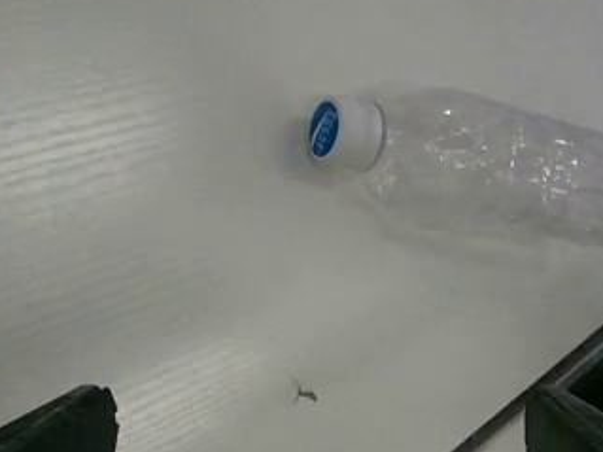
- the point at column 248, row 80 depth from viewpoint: 33.4 centimetres
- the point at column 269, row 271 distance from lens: 32.5 centimetres
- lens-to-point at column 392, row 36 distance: 39.8 centimetres
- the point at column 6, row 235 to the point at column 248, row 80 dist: 12.7 centimetres
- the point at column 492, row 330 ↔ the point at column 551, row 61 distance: 19.3 centimetres
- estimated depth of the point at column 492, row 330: 41.9 centimetres
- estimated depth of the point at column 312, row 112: 35.5 centimetres
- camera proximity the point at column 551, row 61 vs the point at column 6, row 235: the point at column 6, row 235
